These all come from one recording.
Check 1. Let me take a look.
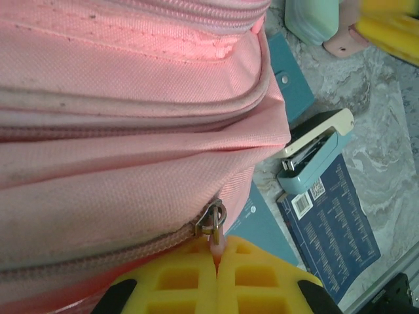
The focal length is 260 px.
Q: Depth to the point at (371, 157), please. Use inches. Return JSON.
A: {"estimate_in": 18.2}
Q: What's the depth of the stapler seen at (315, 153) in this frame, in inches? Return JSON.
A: {"estimate_in": 12.6}
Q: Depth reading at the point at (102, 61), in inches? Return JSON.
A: {"estimate_in": 3.2}
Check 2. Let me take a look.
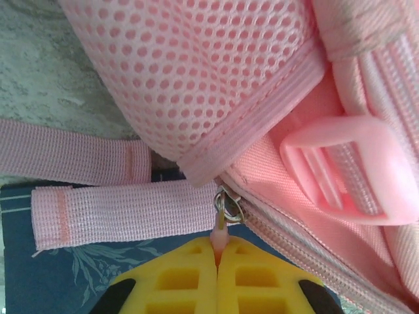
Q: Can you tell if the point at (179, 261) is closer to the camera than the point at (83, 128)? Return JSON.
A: {"estimate": true}
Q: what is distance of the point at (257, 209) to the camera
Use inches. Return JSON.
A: {"estimate_in": 3.2}
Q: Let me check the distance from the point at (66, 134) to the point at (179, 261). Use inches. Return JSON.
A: {"estimate_in": 3.4}
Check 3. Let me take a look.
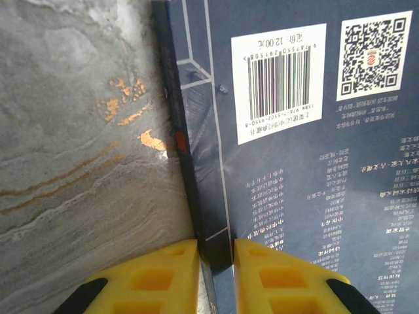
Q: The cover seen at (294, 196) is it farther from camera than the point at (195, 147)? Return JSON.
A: {"estimate": true}
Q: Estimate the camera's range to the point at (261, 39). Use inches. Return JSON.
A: {"estimate_in": 2.7}
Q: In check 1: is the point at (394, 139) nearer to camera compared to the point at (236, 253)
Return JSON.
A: {"estimate": false}
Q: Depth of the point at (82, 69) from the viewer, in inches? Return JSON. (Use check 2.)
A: {"estimate_in": 4.7}
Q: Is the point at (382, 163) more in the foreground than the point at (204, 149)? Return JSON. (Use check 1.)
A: {"estimate": false}
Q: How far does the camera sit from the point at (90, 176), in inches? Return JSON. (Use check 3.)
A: {"estimate_in": 2.5}
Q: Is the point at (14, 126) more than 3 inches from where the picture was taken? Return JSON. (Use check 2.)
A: {"estimate": true}
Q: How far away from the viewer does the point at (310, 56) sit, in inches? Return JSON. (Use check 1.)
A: {"estimate_in": 15.4}
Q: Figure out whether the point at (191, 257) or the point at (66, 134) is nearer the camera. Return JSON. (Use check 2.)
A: {"estimate": "point at (191, 257)"}
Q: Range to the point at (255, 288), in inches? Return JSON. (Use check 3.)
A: {"estimate_in": 2.4}
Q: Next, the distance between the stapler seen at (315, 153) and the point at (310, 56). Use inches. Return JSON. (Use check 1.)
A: {"estimate_in": 6.6}
